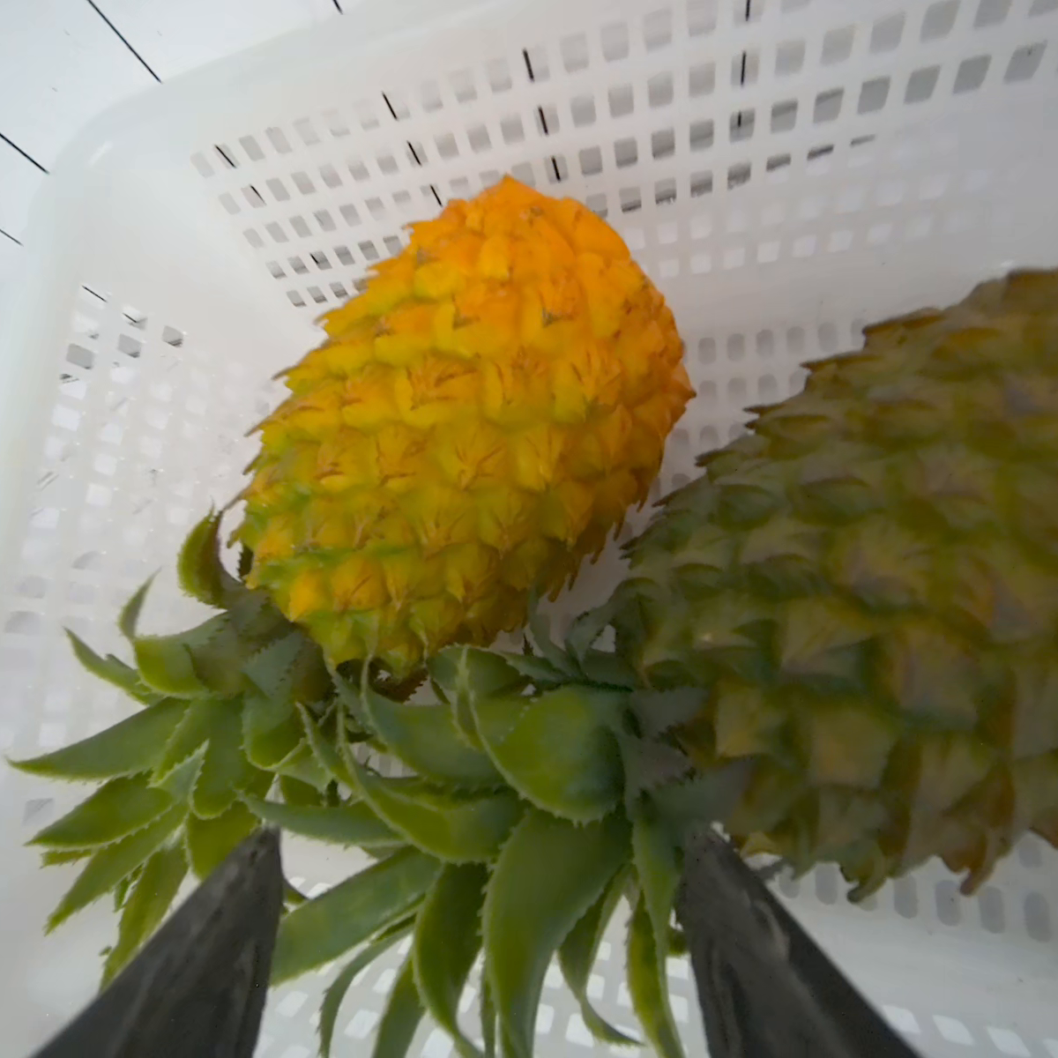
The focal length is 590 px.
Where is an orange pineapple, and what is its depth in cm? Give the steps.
Position in the image: (466, 412)
Edge pixels: (289, 613), (631, 256)
Span in the image = √((631 − 289)² + (613 − 256)²) = 494 px
Actual span ≈ 12.5 cm
Depth = focal length × actual span ÷ span in the image = 590 × 12.5 ÷ 494 = 14.9 cm
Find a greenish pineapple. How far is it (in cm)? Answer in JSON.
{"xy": [990, 568], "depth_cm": 9.0}
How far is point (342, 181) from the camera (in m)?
0.211
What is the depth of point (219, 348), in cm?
26.6
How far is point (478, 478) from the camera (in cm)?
14.3
